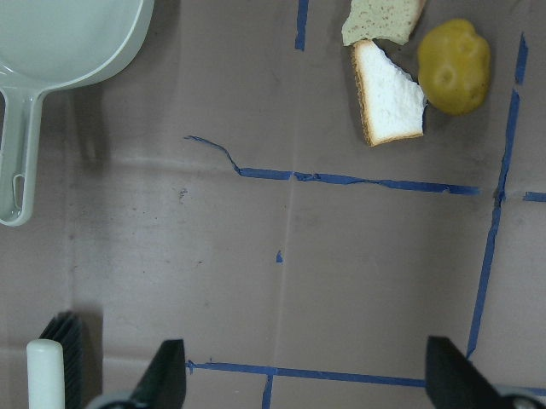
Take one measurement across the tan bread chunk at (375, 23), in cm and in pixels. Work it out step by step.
True size: about 7.3 cm
Endpoints: (345, 23), (416, 23)
Size in the image = 416 - 345 = 71 px
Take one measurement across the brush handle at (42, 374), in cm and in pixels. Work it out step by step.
True size: about 3.9 cm
Endpoints: (28, 375), (63, 373)
Size in the image = sqrt((63 - 28)^2 + (375 - 373)^2) = 35 px
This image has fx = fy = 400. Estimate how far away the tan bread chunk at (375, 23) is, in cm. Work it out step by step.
Depth = focal length * true size / size in the image = 400 * 7.3 / 71 = 41.1 cm
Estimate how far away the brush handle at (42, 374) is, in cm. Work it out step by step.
Depth = focal length * true size / size in the image = 400 * 3.9 / 35 = 44.6 cm
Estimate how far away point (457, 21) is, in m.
0.391
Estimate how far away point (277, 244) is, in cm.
45.8
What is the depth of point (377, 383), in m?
0.484
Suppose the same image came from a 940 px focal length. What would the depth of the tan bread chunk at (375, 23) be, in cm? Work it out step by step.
Depth = focal length * true size / size in the image = 940 * 7.3 / 71 = 96.6 cm
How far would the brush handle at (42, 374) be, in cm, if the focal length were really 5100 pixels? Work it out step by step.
Depth = focal length * true size / size in the image = 5100 * 3.9 / 35 = 568.3 cm
